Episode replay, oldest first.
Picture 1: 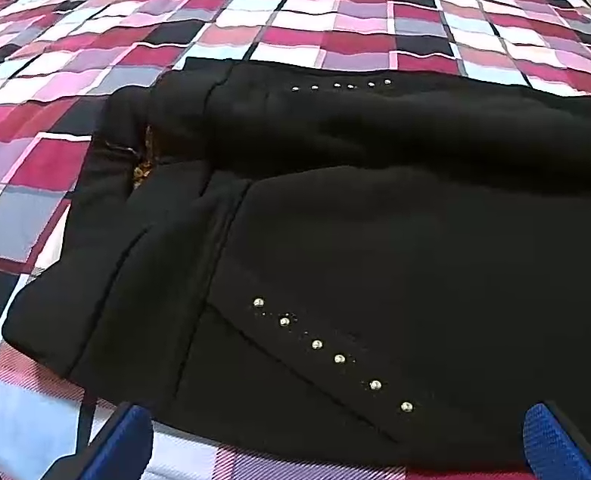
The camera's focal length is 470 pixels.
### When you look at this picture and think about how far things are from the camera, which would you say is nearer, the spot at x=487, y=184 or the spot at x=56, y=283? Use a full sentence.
Of the two, the spot at x=487, y=184 and the spot at x=56, y=283, the one nearest the camera is the spot at x=56, y=283.

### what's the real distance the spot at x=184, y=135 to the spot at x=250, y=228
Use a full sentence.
The distance of the spot at x=184, y=135 from the spot at x=250, y=228 is about 8.1 cm.

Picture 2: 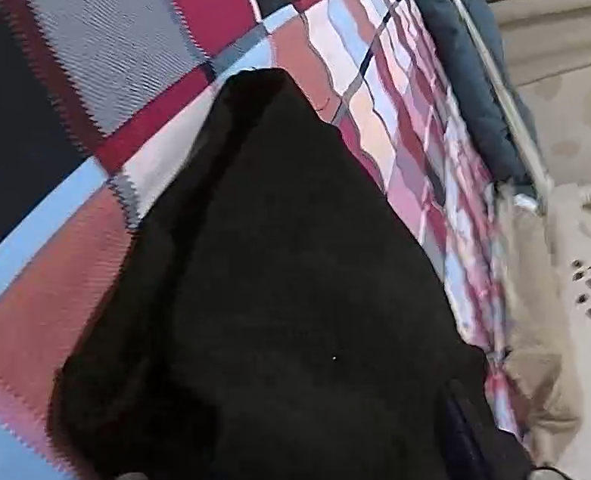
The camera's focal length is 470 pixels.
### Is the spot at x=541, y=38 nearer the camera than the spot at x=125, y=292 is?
No

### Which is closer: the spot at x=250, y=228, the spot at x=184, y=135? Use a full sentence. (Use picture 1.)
Of the spot at x=250, y=228 and the spot at x=184, y=135, the camera is closer to the spot at x=250, y=228.

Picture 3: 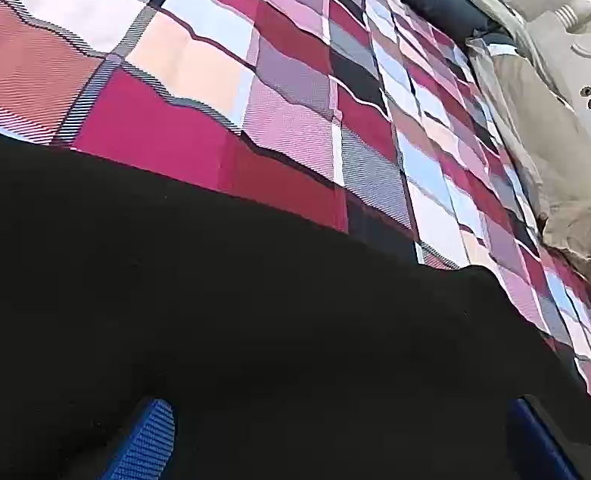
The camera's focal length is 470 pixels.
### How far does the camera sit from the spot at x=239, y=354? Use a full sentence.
In this image, the depth of the spot at x=239, y=354 is roughly 13.2 cm.

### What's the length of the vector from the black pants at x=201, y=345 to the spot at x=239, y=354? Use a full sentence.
The distance of the black pants at x=201, y=345 from the spot at x=239, y=354 is about 1.2 cm.

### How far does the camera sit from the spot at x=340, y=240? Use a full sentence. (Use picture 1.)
Measured from the camera, the spot at x=340, y=240 is 22.2 cm away.

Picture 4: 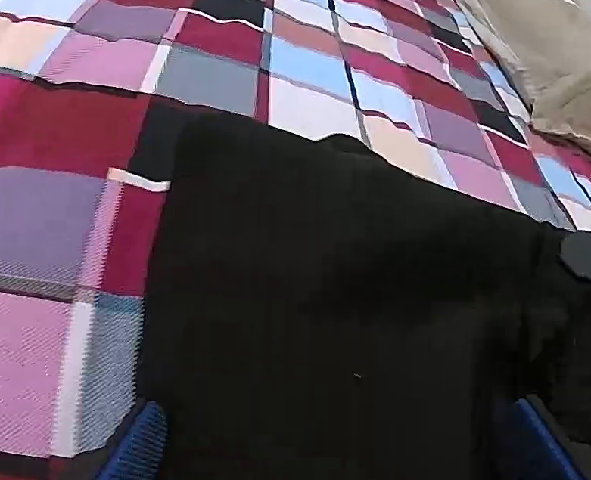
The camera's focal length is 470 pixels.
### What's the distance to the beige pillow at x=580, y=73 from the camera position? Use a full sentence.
The depth at the beige pillow at x=580, y=73 is 42.4 cm.

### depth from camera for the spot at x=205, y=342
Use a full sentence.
Relative to the camera, the spot at x=205, y=342 sits at a depth of 13.6 cm.

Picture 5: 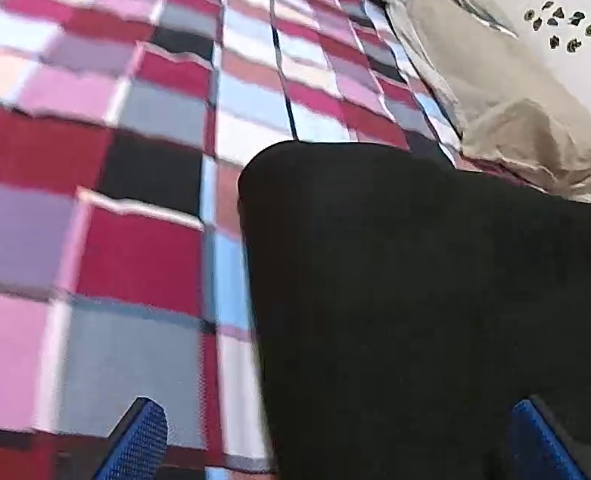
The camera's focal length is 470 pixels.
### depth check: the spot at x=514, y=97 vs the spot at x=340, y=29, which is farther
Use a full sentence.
In this photo, of the spot at x=514, y=97 and the spot at x=340, y=29, the more distant one is the spot at x=340, y=29.

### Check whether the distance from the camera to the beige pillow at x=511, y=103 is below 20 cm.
No

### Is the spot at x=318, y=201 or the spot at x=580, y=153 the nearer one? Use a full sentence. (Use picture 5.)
Of the spot at x=318, y=201 and the spot at x=580, y=153, the shallower in depth is the spot at x=318, y=201.

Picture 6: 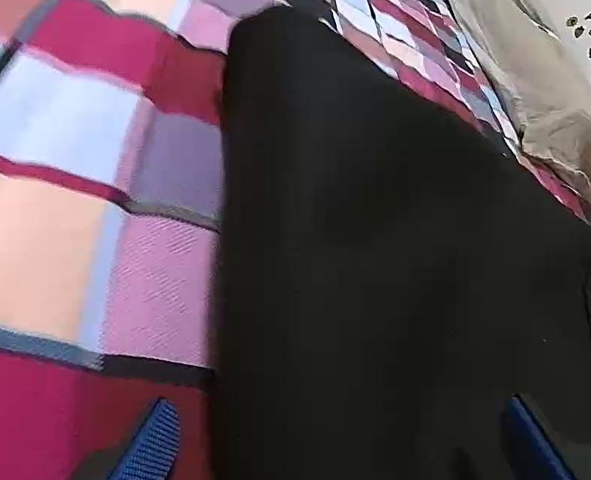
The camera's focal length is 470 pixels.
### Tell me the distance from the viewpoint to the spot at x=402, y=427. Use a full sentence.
Judging by eye, the spot at x=402, y=427 is 14.7 cm from the camera.

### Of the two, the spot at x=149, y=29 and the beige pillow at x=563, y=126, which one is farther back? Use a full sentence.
Comparing the spot at x=149, y=29 with the beige pillow at x=563, y=126, the object at greater depth is the beige pillow at x=563, y=126.

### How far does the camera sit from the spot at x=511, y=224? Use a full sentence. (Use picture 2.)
The camera is separated from the spot at x=511, y=224 by 89.7 cm.

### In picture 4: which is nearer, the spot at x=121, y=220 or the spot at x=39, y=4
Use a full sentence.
Of the two, the spot at x=121, y=220 and the spot at x=39, y=4, the one nearest the camera is the spot at x=121, y=220.

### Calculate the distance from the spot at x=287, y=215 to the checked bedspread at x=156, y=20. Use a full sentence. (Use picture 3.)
The straight-line distance between the spot at x=287, y=215 and the checked bedspread at x=156, y=20 is 13.5 cm.

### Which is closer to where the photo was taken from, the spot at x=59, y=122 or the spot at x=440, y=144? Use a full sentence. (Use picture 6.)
When the spot at x=59, y=122 and the spot at x=440, y=144 are compared by distance to the camera, the closer is the spot at x=59, y=122.

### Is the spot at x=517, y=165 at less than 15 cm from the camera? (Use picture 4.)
No

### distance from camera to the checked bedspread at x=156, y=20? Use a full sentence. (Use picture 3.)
Relative to the camera, the checked bedspread at x=156, y=20 sits at a depth of 21.5 cm.

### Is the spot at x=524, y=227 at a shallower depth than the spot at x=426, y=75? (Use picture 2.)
No

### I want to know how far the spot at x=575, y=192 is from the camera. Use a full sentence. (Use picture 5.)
The spot at x=575, y=192 has a depth from the camera of 58.6 cm.

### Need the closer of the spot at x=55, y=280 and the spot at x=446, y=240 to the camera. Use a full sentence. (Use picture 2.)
Looking at the spot at x=55, y=280 and the spot at x=446, y=240, what sits nearer the lens is the spot at x=55, y=280.

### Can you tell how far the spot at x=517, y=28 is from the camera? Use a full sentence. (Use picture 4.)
The camera is separated from the spot at x=517, y=28 by 52.2 cm.

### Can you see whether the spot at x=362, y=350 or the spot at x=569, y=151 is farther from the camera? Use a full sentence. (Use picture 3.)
From the camera's viewpoint, the farther of the spot at x=362, y=350 and the spot at x=569, y=151 is the spot at x=569, y=151.

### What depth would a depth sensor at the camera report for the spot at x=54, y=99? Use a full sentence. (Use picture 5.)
The depth of the spot at x=54, y=99 is 24.7 cm.

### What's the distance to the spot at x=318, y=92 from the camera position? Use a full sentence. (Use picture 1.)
The depth of the spot at x=318, y=92 is 25.5 cm.

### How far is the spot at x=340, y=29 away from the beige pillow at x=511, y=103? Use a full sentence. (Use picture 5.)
Taking depth into account, the spot at x=340, y=29 and the beige pillow at x=511, y=103 are 27.0 cm apart.

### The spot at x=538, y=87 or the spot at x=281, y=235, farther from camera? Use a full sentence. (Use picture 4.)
Between the spot at x=538, y=87 and the spot at x=281, y=235, the greater distance from the camera belongs to the spot at x=538, y=87.

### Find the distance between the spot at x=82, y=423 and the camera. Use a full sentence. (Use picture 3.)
In camera coordinates, the spot at x=82, y=423 has a depth of 9.6 cm.

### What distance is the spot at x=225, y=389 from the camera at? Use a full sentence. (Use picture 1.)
Relative to the camera, the spot at x=225, y=389 sits at a depth of 18.0 cm.

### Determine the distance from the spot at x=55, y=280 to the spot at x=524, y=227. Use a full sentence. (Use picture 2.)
The spot at x=524, y=227 lies at a distance from the spot at x=55, y=280 of about 94.8 cm.

